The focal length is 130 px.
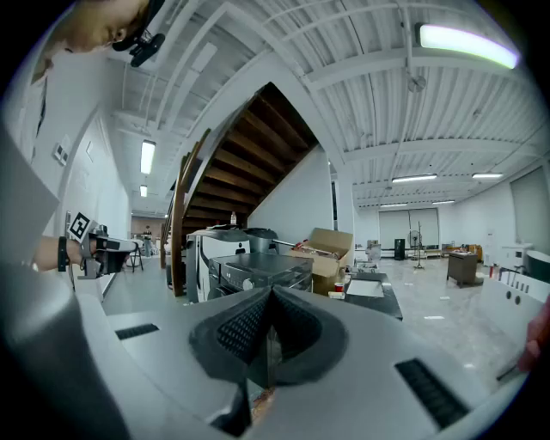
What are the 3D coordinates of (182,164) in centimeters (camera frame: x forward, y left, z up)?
(176.9, 152.2, 94.1)

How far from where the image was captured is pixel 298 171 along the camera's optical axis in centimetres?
203.5

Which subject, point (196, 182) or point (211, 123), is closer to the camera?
point (211, 123)

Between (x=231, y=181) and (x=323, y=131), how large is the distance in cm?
140.4

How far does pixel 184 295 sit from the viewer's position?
5.519 ft

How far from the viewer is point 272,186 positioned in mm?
2239

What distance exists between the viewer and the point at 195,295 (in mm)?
1148

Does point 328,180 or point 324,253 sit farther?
point 328,180

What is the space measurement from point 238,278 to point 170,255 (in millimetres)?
1969

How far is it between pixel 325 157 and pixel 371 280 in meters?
1.763

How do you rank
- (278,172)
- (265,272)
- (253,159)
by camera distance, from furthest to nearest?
(278,172), (253,159), (265,272)

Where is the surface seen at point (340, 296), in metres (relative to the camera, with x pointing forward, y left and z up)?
(0.792, -0.464, -0.534)

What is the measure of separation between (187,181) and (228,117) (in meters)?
1.207

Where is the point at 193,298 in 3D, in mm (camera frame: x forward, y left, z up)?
(1169, 896, -845)

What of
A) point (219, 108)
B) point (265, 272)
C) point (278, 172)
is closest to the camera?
point (265, 272)

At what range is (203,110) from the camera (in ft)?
3.438

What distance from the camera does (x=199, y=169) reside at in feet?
4.760

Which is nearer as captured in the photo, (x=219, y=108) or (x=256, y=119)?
(x=219, y=108)

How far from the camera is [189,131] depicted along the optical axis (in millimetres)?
1287

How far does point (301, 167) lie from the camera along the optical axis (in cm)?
201.4

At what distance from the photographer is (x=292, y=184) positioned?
2.095 metres

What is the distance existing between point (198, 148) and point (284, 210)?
158.9 cm

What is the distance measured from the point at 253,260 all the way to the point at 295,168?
68.04 inches
